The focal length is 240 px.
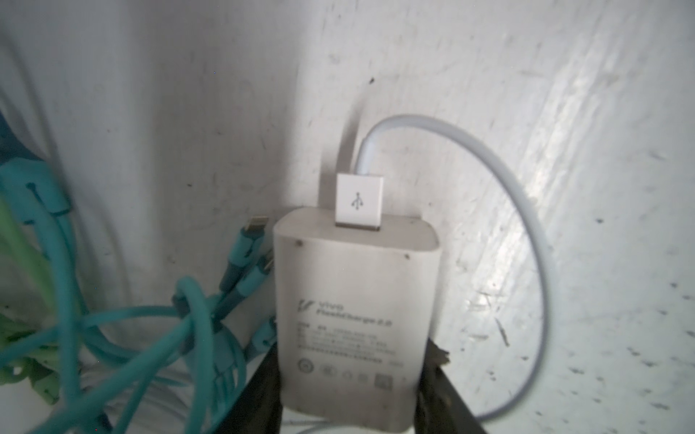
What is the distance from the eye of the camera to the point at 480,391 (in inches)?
3.55

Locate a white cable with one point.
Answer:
[526, 225]

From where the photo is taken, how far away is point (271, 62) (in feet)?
0.231

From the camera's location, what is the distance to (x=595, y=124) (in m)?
0.062

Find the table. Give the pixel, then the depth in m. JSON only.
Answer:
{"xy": [564, 112], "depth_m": 0.063}

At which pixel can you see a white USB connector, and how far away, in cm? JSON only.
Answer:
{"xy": [360, 201], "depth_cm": 6.9}

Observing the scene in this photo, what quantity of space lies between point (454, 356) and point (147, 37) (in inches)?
5.55

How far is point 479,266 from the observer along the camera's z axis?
0.253 feet

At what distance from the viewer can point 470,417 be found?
2.38 inches

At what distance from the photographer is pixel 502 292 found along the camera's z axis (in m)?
0.078

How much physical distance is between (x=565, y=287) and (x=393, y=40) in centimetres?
8.5

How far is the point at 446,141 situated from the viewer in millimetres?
69

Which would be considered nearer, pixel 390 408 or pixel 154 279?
pixel 390 408

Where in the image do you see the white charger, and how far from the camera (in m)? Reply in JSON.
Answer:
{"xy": [357, 300], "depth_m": 0.067}

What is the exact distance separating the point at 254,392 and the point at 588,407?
11.2cm

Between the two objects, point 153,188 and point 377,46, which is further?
point 153,188

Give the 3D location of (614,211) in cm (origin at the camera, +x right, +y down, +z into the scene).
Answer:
(7.4, 0.0, 6.7)

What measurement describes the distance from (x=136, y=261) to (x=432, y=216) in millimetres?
117

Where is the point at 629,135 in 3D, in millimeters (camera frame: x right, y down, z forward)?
(72, -18, 62)

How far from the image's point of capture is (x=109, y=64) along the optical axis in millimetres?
79
